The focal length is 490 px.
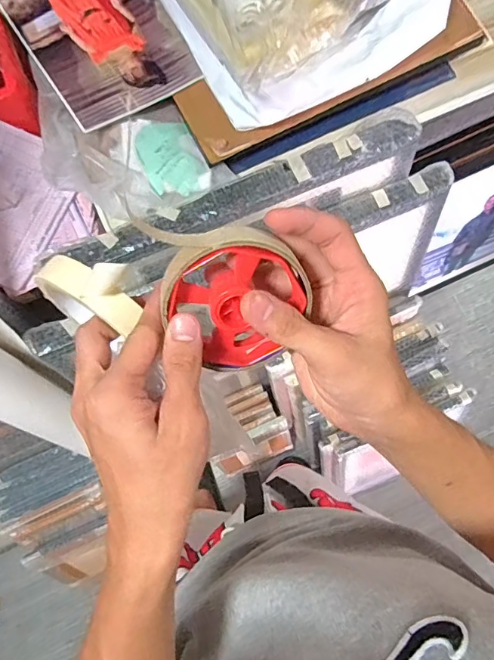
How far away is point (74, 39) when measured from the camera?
0.70 metres

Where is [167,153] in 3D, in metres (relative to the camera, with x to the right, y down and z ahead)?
(-0.107, -0.236, 0.664)

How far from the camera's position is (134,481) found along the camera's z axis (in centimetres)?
23.7

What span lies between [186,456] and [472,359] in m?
1.35

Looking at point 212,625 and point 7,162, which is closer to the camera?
point 212,625

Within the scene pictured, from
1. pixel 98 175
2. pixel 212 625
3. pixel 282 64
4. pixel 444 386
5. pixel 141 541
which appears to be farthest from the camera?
pixel 444 386

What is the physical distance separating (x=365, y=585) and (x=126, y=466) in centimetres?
15.6

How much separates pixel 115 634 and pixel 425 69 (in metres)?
0.76

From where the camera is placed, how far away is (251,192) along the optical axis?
2.153 ft

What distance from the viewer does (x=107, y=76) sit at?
2.242 ft

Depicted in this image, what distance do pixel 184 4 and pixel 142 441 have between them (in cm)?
60.3

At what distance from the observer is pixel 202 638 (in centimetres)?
36.6

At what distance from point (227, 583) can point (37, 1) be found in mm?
811

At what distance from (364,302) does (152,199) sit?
461 mm

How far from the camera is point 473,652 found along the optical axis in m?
0.19

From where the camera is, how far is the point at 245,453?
126.8 cm

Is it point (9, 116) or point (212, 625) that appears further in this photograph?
point (9, 116)

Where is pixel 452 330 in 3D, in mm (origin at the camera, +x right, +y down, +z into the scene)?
(605, 4, 1424)

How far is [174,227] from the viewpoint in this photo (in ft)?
2.12

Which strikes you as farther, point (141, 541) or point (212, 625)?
point (212, 625)

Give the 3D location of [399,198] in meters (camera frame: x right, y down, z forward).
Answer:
(0.231, -0.197, 0.737)

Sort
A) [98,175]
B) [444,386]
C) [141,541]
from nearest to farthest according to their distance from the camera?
1. [141,541]
2. [98,175]
3. [444,386]

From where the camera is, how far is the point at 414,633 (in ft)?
0.70
